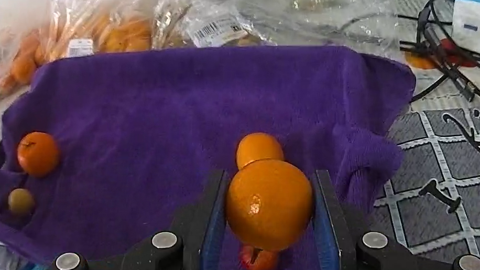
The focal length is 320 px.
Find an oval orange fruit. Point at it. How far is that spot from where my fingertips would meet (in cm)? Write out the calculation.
Where the fingertips would meet: at (272, 185), depth ~ 12.9 cm
Oval orange fruit: at (259, 149), depth ~ 20.3 cm
Ahead = object depth - fingertip depth = 20.3 - 12.9 = 7.4 cm
Right of the fingertips ~ -0.8 cm
Down from the fingertips ~ -0.3 cm
Total distance = sqrt(ahead**2 + right**2 + down**2) = sqrt(7.4**2 + (-0.8)**2 + (-0.3)**2) = 7.4 cm
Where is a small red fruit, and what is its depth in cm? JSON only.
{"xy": [258, 259], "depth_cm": 16.2}
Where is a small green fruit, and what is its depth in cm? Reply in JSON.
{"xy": [21, 202], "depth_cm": 20.1}
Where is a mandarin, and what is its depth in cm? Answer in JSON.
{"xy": [38, 153], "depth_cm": 22.4}
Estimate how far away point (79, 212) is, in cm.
21.1
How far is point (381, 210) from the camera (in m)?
0.192
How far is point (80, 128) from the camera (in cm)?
27.6
